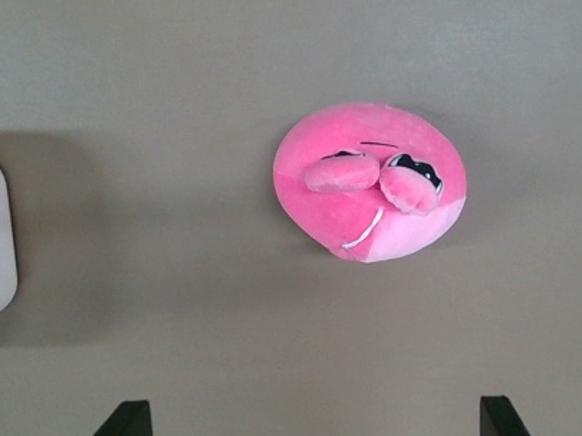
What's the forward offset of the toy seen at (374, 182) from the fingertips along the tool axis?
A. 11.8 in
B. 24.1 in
A
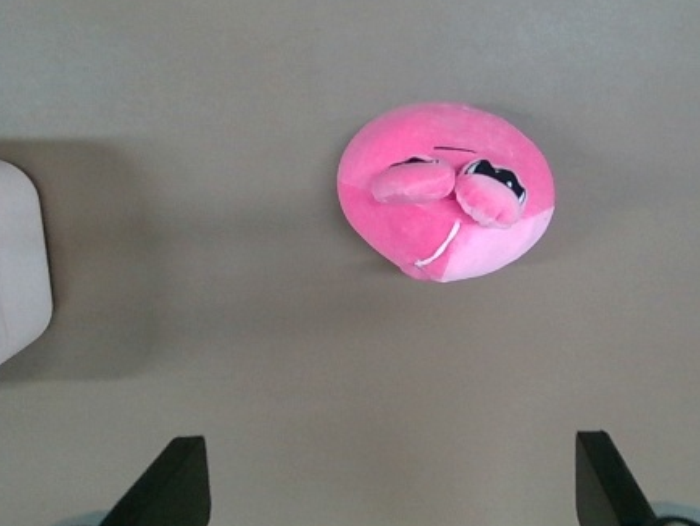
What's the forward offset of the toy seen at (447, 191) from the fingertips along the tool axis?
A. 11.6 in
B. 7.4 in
A
